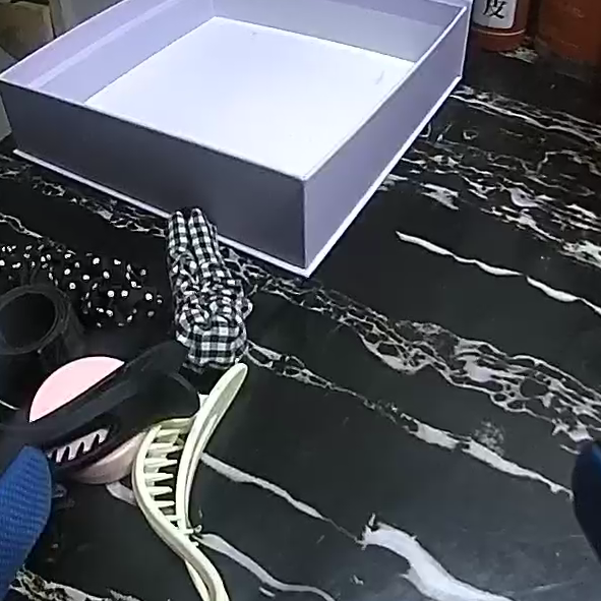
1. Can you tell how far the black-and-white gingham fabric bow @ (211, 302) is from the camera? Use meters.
It's 0.26 m away.
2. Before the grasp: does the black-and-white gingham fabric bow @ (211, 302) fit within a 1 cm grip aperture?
No.
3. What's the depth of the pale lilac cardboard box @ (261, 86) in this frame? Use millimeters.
Estimated at 422 mm.
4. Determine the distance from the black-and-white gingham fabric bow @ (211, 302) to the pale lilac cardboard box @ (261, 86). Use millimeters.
213 mm or so.
